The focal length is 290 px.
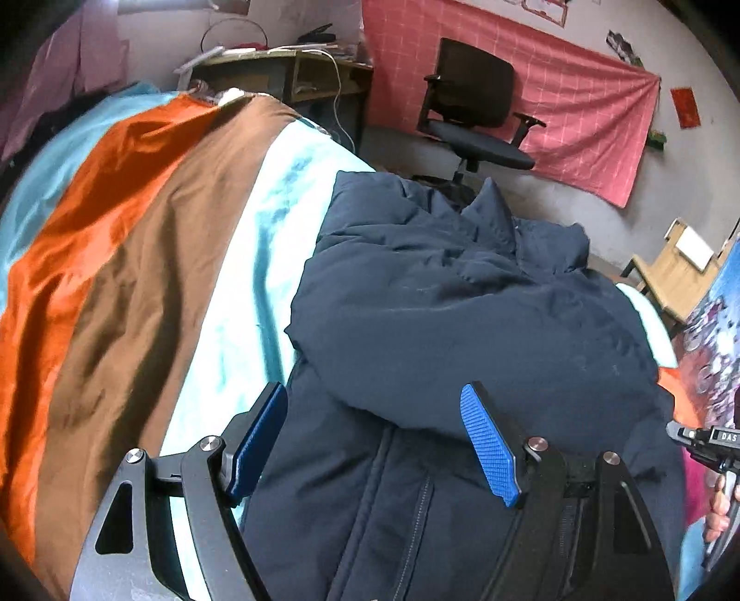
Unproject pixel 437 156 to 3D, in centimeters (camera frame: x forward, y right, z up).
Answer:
(150.8, 40.1, 94.4)

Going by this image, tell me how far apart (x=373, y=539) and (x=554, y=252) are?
1.429ft

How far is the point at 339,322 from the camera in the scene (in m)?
0.19

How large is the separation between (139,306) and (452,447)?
287mm

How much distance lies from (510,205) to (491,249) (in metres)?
1.63

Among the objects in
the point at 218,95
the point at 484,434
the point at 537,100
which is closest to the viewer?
the point at 484,434

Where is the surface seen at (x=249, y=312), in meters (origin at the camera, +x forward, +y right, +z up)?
(0.223, -0.102, 0.000)

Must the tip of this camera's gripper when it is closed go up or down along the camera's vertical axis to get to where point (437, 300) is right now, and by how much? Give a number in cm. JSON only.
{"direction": "up", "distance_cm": 4.3}

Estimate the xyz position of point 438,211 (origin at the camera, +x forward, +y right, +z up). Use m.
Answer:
(0.319, 0.081, 0.121)

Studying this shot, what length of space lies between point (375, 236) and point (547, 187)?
1.82 meters

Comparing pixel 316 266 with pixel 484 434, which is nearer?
pixel 484 434

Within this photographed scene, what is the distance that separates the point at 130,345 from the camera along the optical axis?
0.574 feet

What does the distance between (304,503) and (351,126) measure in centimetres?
181.3

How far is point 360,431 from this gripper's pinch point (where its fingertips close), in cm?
6.8

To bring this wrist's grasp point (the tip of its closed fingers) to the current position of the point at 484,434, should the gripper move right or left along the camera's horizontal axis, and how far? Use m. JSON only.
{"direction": "right", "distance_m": 0.038}

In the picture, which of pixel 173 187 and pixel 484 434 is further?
pixel 173 187

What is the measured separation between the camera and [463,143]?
941 mm

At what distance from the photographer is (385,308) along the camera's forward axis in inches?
7.48

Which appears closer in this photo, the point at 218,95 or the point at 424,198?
the point at 424,198

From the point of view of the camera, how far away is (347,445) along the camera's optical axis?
171 mm

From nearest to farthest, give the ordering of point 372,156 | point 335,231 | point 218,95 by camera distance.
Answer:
1. point 335,231
2. point 218,95
3. point 372,156

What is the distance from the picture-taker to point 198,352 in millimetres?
205

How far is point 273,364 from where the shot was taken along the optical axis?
0.21 meters

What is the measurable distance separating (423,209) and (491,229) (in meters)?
0.13

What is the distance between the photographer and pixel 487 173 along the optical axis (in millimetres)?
1518

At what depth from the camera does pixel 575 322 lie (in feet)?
0.64

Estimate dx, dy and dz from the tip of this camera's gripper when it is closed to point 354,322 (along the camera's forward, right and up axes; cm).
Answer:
(5.7, -1.1, 2.8)
